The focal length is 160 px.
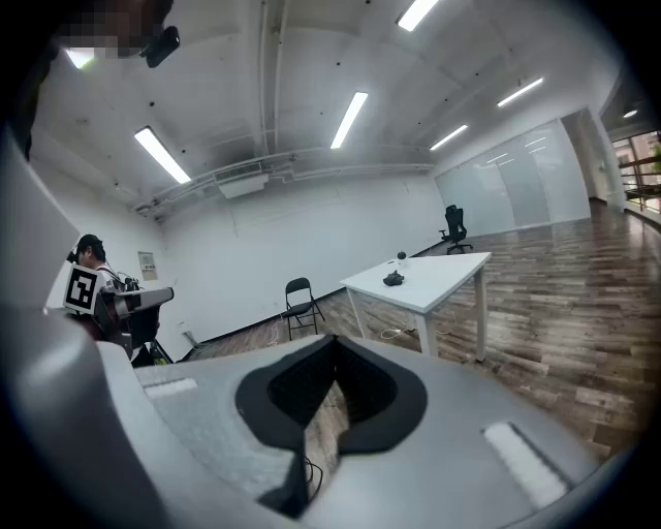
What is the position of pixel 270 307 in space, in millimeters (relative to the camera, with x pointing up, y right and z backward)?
(-951, -1363, -3032)

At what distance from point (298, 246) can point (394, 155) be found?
370.1 centimetres

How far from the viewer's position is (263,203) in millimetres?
2990

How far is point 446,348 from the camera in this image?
91.6 centimetres

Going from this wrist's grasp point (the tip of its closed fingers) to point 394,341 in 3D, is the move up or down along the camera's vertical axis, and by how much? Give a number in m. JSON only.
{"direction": "down", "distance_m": 0.674}

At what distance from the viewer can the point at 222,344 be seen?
2.364m

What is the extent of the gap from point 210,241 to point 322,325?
2745 millimetres

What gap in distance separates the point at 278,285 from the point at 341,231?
1807 mm

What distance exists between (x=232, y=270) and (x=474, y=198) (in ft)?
20.423

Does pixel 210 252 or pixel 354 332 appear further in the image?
pixel 210 252

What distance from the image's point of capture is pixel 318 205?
3363mm

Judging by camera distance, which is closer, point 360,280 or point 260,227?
point 360,280

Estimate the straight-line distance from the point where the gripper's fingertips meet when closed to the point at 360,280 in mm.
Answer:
978

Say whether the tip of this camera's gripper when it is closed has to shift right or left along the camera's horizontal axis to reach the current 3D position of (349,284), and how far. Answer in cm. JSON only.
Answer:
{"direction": "right", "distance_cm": 9.9}

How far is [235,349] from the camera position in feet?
6.716

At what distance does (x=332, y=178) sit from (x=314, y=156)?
669 millimetres

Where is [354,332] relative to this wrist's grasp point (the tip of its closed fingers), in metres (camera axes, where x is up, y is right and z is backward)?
(-0.767, 0.226, -1.611)

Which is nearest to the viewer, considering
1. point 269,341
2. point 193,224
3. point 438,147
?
point 269,341

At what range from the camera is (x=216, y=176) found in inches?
78.26

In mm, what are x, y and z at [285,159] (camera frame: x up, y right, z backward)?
(1933, -954, -2588)

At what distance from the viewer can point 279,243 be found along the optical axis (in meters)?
3.096

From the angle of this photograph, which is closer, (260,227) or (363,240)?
(260,227)

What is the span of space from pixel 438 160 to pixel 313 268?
492.6cm

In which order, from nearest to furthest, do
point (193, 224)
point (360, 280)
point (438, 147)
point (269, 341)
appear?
point (360, 280), point (269, 341), point (193, 224), point (438, 147)

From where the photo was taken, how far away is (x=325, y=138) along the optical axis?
2.837 metres

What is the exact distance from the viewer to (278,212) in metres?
3.091

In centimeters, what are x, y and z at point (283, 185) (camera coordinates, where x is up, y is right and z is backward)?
(165.7, -114.0, -311.9)
